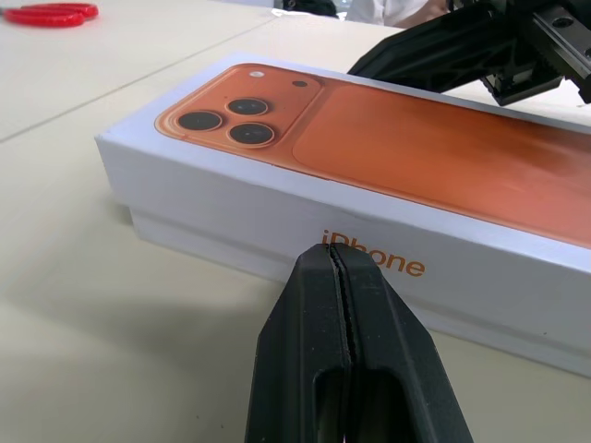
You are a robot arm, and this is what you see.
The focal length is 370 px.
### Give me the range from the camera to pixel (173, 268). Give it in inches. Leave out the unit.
5.2

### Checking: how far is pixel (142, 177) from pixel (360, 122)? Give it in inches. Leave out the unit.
3.0

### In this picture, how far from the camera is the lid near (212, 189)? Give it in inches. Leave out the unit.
4.1

